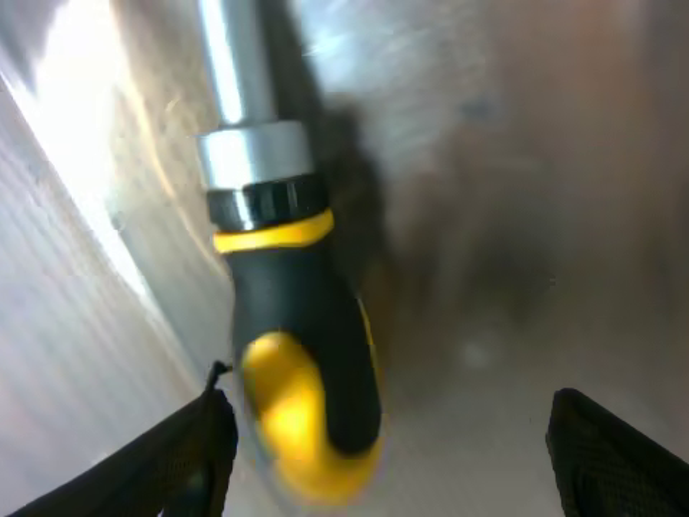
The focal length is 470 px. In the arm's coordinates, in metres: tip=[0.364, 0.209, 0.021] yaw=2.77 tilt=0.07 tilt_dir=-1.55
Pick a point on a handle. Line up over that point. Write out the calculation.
Handle: at (300, 388)
Spot straight below the gripper: (392, 345)
Error right in the image ≈ -0.017 m
Error up in the image ≈ 0.008 m, after correcting for the viewing angle (in raw pixels, the point is below the landing spot)
Image right, in the arm's axes = (cos(yaw), sin(yaw)) = (cos(2.77), sin(2.77)) = (-0.932, 0.363)
Image up, in the arm's axes = (-sin(yaw), cos(yaw)) = (-0.363, -0.932)
Move = error right · image right + error up · image up = -0.017 · (-0.932, 0.363) + 0.008 · (-0.363, -0.932) = (0.013, -0.014) m
Target = tip + move = (0.364, 0.209) + (0.013, -0.014) = (0.377, 0.195) m
Distance to move = √(0.013² + (-0.014)²) = 0.019 m
Already lined up (within 0.02 m)? 0.019 < 0.02, so yes
